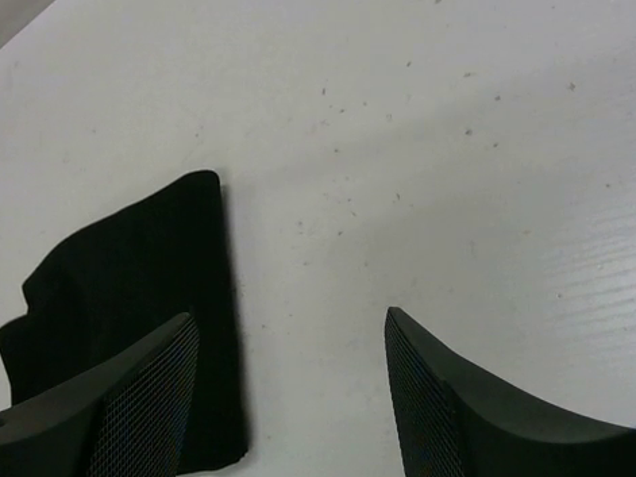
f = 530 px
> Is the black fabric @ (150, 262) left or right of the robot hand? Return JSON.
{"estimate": "left"}
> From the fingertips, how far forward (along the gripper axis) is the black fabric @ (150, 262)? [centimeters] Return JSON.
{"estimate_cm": 13.9}
